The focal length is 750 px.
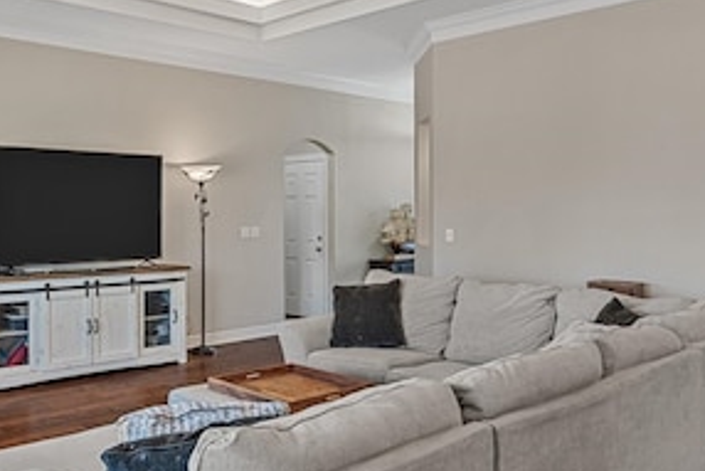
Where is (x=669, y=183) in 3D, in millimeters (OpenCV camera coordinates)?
(1997, -341, 5292)

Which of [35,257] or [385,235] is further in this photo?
[385,235]

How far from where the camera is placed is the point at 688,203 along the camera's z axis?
523cm

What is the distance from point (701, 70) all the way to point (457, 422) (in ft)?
12.8

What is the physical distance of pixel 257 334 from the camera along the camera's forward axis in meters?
7.77

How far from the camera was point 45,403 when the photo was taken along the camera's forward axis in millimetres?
4955

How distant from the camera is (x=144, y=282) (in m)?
6.05

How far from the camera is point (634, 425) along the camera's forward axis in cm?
273

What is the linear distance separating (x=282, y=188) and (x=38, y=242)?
2.95 metres

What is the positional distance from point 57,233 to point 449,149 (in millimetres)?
3235

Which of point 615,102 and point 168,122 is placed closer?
point 615,102

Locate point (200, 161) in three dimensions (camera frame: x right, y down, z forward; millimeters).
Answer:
(-1484, -716, 7102)

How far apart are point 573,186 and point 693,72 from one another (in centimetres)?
103

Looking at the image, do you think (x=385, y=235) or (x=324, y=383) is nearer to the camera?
(x=324, y=383)

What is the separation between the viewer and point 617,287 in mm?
5263

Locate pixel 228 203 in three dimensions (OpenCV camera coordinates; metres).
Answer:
(-1.27, -0.32, 7.39)

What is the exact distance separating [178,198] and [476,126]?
2.76 m

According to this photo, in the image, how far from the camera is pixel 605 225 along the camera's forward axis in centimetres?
556

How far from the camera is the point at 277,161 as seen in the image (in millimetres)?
7869

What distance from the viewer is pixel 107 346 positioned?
5.77 meters

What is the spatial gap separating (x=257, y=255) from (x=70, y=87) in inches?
104

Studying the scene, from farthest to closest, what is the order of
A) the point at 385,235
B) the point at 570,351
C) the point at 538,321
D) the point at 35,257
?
the point at 385,235 > the point at 35,257 > the point at 538,321 > the point at 570,351

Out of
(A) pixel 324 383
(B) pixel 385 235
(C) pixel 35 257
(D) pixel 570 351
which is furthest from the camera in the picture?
(B) pixel 385 235
